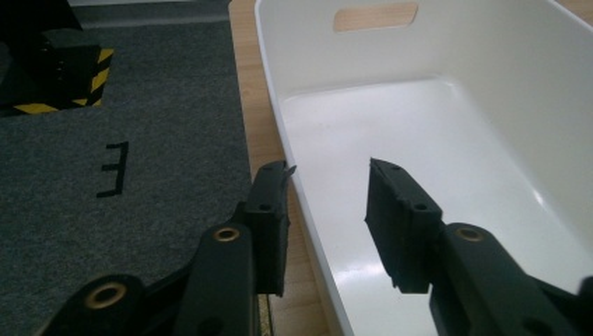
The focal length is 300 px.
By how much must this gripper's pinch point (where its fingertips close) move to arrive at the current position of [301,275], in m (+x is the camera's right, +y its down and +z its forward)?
(-0.007, 0.060, 0.078)

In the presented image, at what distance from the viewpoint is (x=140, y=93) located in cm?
110.7

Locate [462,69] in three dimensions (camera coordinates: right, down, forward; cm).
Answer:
(15.4, -9.2, 28.2)

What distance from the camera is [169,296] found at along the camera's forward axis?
0.209 feet

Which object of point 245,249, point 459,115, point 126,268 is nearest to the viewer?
point 245,249

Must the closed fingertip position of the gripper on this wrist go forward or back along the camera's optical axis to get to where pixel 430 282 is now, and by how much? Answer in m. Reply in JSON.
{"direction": "back", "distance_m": 0.038}

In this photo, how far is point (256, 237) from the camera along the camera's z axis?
2.96 inches

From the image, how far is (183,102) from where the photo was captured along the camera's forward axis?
42.97 inches

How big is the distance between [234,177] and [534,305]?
913 mm

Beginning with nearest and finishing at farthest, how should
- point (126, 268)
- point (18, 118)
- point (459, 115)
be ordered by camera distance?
point (459, 115) < point (126, 268) < point (18, 118)

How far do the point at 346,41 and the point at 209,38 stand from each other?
4.000ft

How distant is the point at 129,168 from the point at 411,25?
925 millimetres

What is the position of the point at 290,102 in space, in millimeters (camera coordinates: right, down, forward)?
(-6, -59, 274)

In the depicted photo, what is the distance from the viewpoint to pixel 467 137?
0.259 metres

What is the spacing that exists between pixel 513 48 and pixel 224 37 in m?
1.271

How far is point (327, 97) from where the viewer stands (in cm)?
27.9

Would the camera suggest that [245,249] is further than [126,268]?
No

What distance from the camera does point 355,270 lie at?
0.636 feet

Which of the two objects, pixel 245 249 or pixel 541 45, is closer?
pixel 245 249

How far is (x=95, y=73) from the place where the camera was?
3.789 feet

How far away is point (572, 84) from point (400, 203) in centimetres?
21.0

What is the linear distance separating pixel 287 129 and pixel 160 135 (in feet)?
2.879

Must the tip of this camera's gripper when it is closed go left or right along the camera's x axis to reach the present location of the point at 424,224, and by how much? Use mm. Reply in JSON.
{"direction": "right", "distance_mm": 21}

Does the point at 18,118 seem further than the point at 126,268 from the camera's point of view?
Yes

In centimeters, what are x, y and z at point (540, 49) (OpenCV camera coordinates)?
(17.4, -8.5, 21.6)

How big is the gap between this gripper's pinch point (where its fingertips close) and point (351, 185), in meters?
0.119

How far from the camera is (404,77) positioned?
0.292 meters
